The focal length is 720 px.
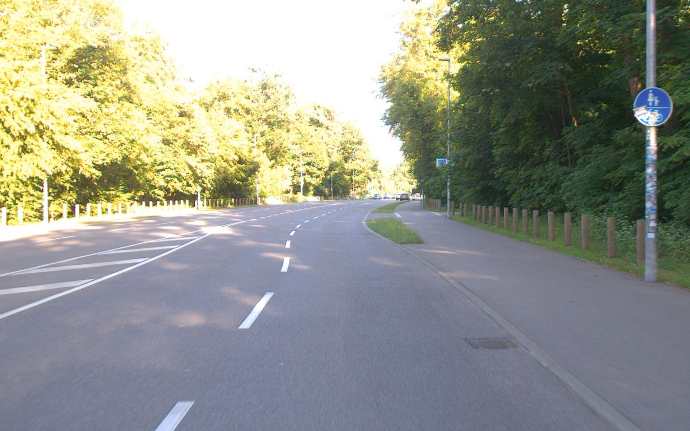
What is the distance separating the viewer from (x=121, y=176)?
51.3 m

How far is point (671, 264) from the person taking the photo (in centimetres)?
1287

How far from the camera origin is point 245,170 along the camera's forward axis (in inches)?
3106

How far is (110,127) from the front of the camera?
43111mm

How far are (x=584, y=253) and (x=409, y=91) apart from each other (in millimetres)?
46939

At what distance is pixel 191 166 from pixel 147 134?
578 inches

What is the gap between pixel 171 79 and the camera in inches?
3117

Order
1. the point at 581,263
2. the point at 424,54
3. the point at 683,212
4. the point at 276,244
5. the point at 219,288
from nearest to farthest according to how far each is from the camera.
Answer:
the point at 219,288 < the point at 581,263 < the point at 683,212 < the point at 276,244 < the point at 424,54

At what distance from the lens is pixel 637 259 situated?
1421 cm

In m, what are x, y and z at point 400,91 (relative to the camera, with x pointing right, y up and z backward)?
(4.67, 9.89, -59.98)

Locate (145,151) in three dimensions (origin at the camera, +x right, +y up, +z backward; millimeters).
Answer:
(-13822, 4216, -50574)

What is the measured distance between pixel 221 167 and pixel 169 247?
5129 centimetres

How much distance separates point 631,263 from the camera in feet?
43.3

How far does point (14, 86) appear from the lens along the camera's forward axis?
3527 cm

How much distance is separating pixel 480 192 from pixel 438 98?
73.8 feet

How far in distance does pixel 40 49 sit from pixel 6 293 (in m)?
32.3

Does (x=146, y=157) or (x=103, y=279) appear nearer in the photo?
(x=103, y=279)

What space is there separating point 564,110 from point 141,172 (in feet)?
120

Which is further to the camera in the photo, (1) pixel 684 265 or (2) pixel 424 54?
(2) pixel 424 54

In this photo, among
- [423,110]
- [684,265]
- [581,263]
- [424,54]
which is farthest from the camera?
[424,54]

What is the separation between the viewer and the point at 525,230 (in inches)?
916

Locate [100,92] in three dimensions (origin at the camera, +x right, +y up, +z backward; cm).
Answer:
(-1463, 705, -4357)

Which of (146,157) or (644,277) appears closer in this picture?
(644,277)
